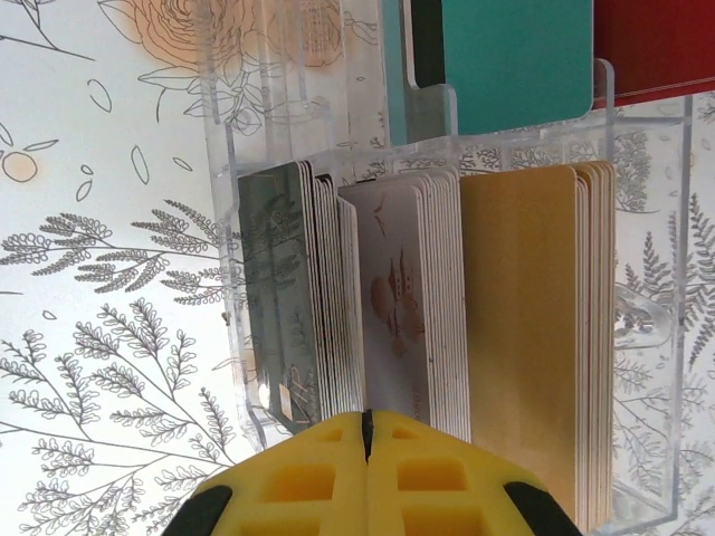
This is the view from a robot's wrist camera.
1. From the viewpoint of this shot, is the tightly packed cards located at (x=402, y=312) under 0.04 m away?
nope
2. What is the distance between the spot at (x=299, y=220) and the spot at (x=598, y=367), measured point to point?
0.077 m
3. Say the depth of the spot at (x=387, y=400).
0.114 m
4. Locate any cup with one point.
This photo doesn't show any cup.
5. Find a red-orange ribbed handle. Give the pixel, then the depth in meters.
There isn't a red-orange ribbed handle in this view.
